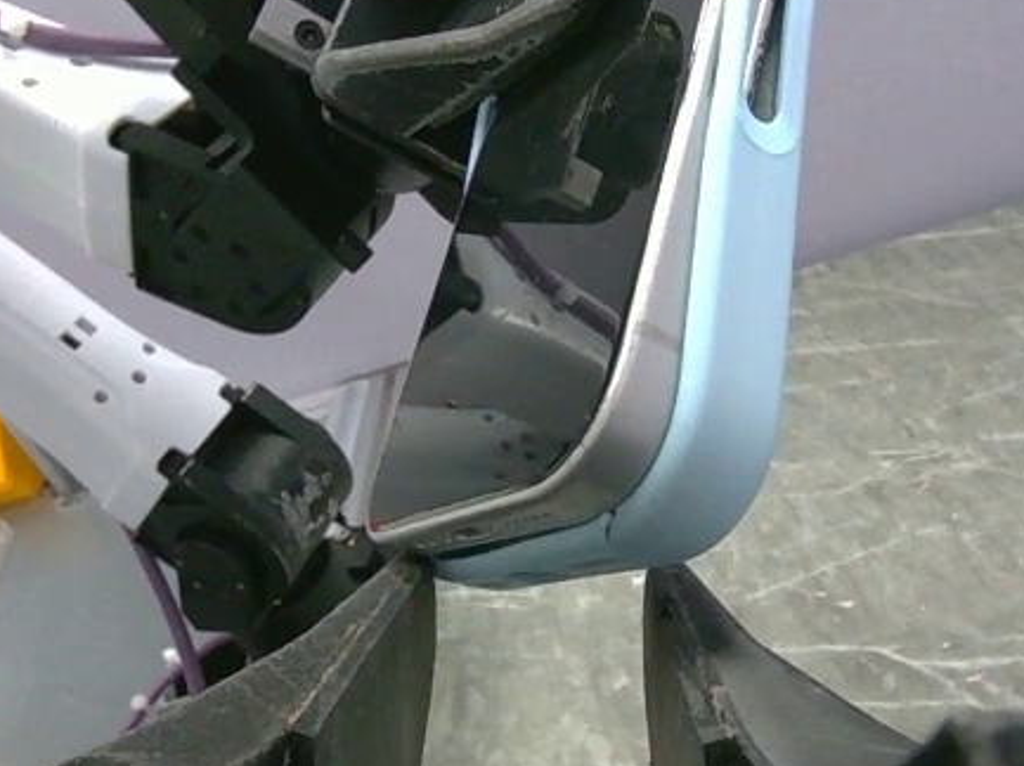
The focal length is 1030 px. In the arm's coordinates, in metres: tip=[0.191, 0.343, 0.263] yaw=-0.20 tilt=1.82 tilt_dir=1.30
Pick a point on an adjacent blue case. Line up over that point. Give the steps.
Adjacent blue case: pixel (687, 504)
Going straight down, the gripper lands at: (544, 580)
Offset right in the picture ≈ 0.027 m
Offset up in the picture ≈ -0.031 m (as if seen from straight overhead; perspective puts the point's pixel above the landing spot)
Picture right, in the arm's axes = (cos(yaw), sin(yaw)) = (cos(-0.20), sin(-0.20)) = (0.980, -0.199)
Picture up, in the arm's axes = (-sin(yaw), cos(yaw)) = (0.199, 0.980)
Move = offset right × picture right + offset up × picture up = 0.027 × (0.980, -0.199) + (-0.031) × (0.199, 0.980) = (0.020, -0.036) m
Goal = tip + move = (0.191, 0.343) + (0.020, -0.036) = (0.211, 0.307) m
Distance to move = √(0.020² + (-0.036)²) = 0.041 m
Lined up already (within 0.02 m)? 0.041 ≥ 0.02, so no
